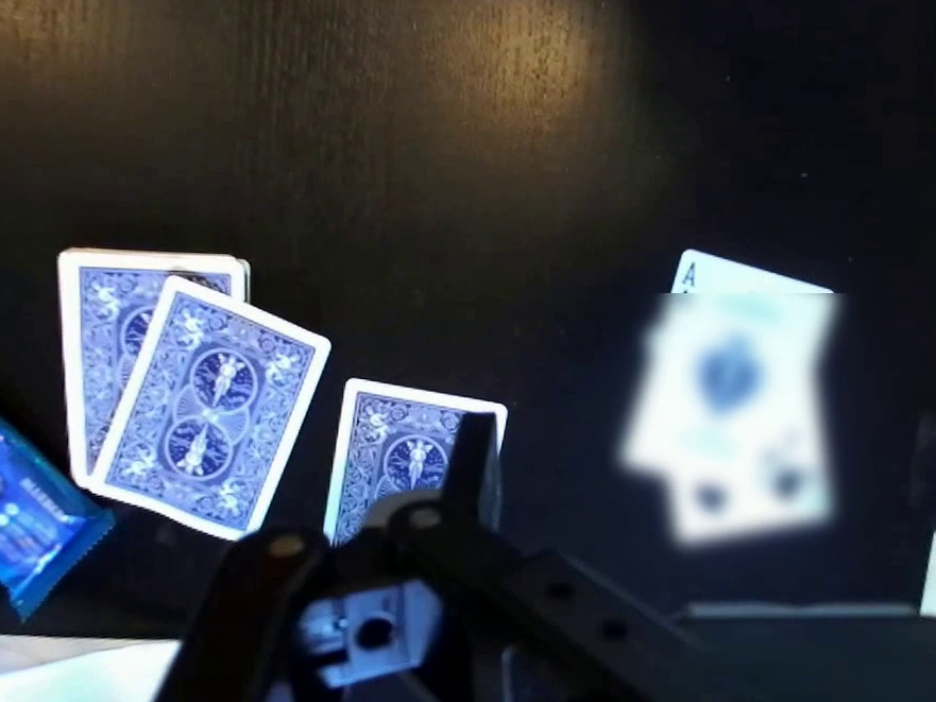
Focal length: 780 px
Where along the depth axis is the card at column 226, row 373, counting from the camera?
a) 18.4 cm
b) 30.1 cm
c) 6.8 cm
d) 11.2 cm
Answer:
b)
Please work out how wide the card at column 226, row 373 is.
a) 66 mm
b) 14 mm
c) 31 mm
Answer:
a)
